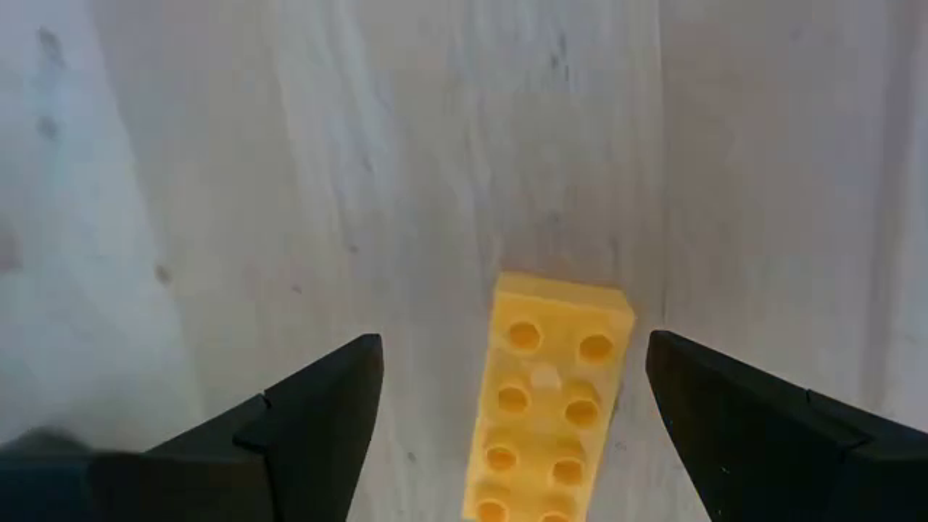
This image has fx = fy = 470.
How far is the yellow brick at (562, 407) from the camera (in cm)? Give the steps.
Real size: about 3.0 cm
Edge pixels: (482, 395), (609, 414)
Size in the image = sqrt((609 - 482)^2 + (414 - 395)^2) = 128 px
Depth = focal length * real size / size in the image = 470 * 3.0 / 128 = 11.0 cm
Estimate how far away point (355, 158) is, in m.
0.122
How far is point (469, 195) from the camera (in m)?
0.121
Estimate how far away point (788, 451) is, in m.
0.066
